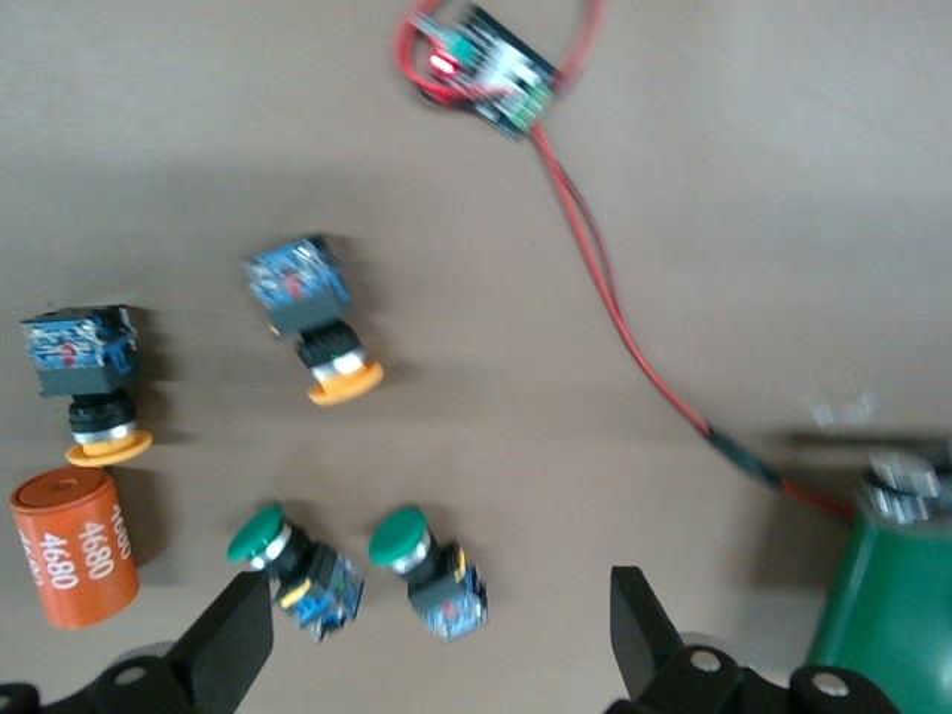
1. Would cropping away the right half of this picture keep the orange cylinder seen at (x=67, y=512) in view?
1: no
2: yes
2
2. Starting your eye at the orange cylinder seen at (x=67, y=512) in the image and moving it to the green-capped button seen at (x=402, y=531), does your gaze move left or right?
1: right
2: left
1
